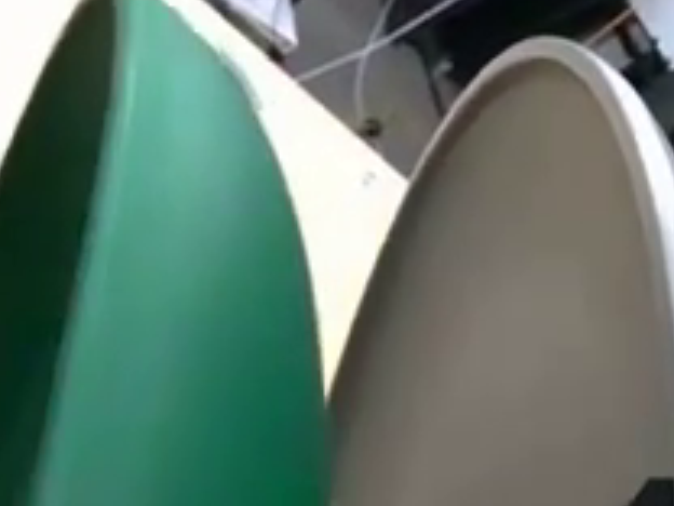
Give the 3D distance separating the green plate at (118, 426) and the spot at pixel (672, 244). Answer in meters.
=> About 0.051 m apart.
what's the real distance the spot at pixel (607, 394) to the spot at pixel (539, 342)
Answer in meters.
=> Close to 0.024 m.
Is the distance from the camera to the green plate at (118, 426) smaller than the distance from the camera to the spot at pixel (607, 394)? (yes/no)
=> Yes
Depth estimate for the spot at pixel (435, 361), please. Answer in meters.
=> 0.203 m or so.
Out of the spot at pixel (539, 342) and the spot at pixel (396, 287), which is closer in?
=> The spot at pixel (539, 342), it seems.
